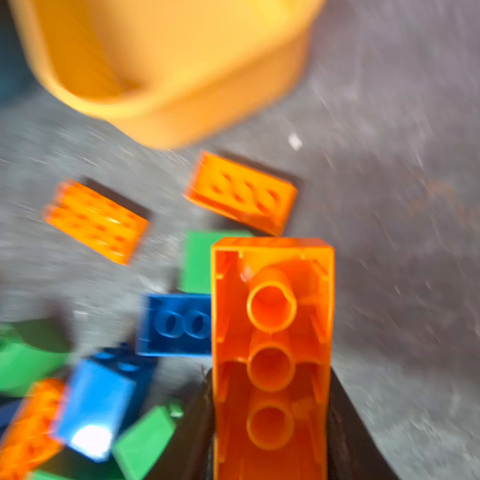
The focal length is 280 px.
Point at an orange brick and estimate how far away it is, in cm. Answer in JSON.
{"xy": [251, 197], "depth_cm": 17.6}
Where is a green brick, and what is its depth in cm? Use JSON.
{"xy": [23, 351], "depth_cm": 15.8}
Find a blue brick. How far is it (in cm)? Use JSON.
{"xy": [175, 333], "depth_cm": 15.7}
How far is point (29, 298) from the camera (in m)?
0.19
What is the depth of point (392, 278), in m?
0.17
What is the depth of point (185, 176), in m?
0.20
